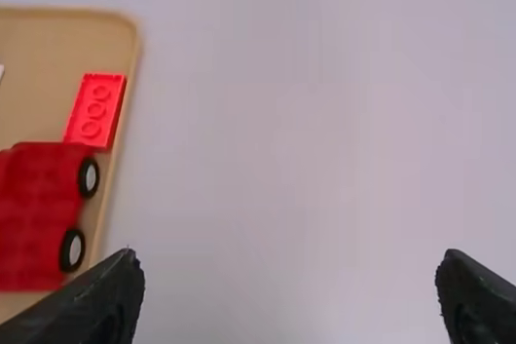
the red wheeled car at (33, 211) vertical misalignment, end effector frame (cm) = 7.2 down
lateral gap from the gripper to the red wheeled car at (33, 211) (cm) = 15.5 left
